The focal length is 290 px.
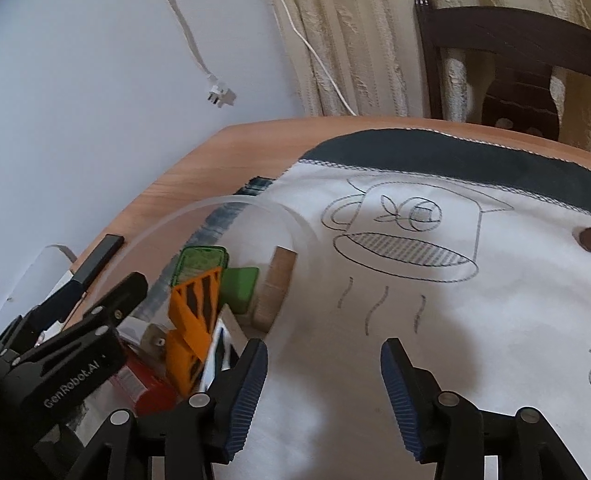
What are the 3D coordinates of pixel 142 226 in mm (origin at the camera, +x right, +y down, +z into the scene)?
(-237, -27, 396)

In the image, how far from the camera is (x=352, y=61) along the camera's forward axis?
588 millimetres

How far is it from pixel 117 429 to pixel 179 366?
0.113m

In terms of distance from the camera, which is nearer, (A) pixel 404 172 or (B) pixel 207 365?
(B) pixel 207 365

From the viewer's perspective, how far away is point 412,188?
9.59 inches

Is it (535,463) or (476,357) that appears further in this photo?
(476,357)

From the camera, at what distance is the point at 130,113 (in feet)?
1.573

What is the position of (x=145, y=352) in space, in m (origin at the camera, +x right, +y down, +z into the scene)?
(-0.112, 0.078, 0.176)

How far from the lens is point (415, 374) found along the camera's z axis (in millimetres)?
81

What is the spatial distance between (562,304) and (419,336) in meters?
0.106

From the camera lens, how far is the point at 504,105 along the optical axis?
0.371 meters

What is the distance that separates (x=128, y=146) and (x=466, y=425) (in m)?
0.644

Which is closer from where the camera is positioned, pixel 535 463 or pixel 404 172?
pixel 535 463

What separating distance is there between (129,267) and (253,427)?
0.217m

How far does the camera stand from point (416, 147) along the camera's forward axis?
11.57 inches

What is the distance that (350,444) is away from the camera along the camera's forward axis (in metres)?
0.116

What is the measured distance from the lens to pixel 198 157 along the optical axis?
21.31 inches

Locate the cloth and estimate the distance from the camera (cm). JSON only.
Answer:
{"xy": [417, 316], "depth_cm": 15.9}
